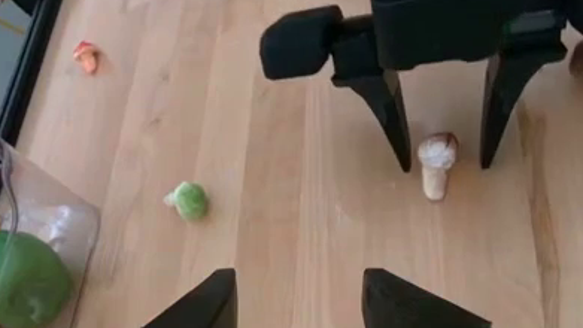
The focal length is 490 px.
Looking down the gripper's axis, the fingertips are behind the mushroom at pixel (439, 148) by 0.18 m.
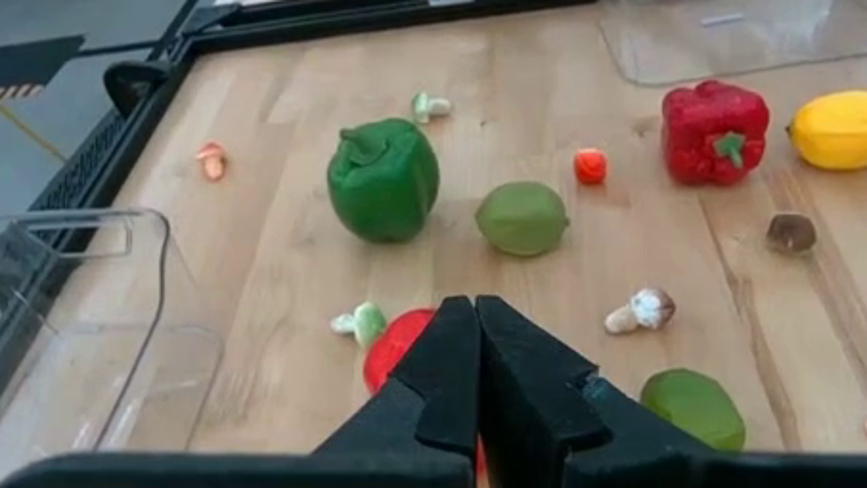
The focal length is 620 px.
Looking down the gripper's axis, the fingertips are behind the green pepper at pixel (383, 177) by 0.31 m.
